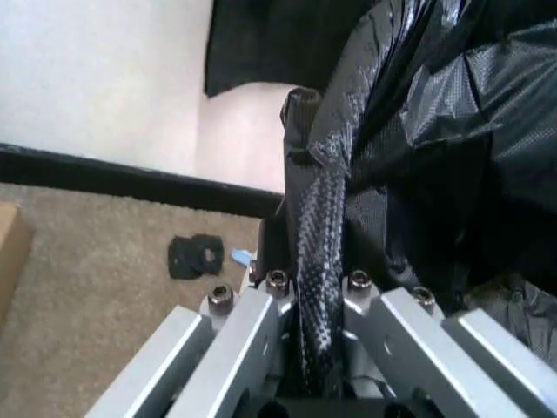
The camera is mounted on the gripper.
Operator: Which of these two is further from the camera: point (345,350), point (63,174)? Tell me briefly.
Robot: Between point (345,350) and point (63,174), the one lying at greater depth is point (63,174).
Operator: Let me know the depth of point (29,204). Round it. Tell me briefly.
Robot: Relative to the camera, point (29,204) sits at a depth of 41 cm.
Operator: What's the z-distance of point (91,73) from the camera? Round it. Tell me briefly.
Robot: Point (91,73) appears at a camera distance of 35 cm.
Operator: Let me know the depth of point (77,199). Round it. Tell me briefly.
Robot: Relative to the camera, point (77,199) sits at a depth of 44 cm.
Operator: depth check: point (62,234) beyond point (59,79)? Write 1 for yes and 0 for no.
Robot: 1
